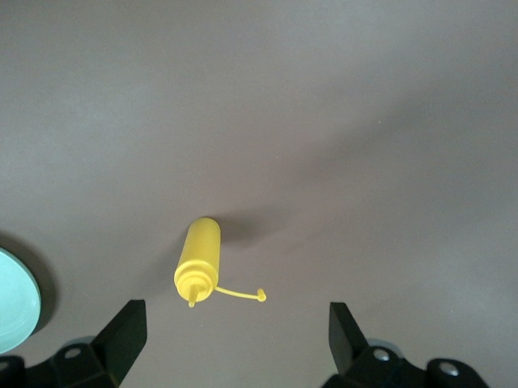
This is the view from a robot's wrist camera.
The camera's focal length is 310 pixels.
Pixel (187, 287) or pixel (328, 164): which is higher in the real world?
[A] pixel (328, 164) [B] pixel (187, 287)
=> [B]
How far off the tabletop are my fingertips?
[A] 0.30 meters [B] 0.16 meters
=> [A]
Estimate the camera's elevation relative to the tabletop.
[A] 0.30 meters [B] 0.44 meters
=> [B]
